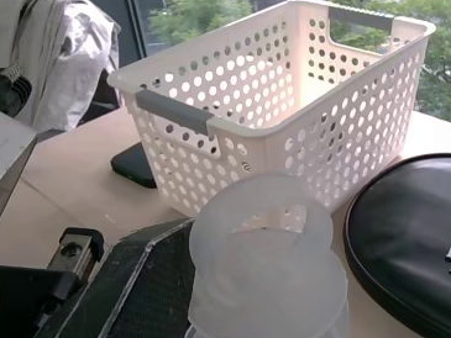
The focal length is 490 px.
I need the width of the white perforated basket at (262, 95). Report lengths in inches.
Somewhere near 10 in.
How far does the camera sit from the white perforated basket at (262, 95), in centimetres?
Roughly 49 cm from the viewpoint.
